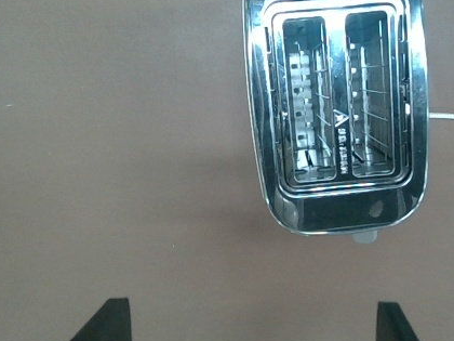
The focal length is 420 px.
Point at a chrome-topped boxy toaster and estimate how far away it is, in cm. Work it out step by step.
Position in the image: (333, 29)
Endpoints: (250, 98), (426, 86)
Apparent size = √((426 - 250)² + (98 - 86)²) = 176 px
Real size ≈ 15.2 cm
Distance from the camera = focal length × real size / apparent size = 420 × 15.2 / 176 = 36.3 cm
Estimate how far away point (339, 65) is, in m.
0.354
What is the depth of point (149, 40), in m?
0.522
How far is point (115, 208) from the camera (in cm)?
56.2
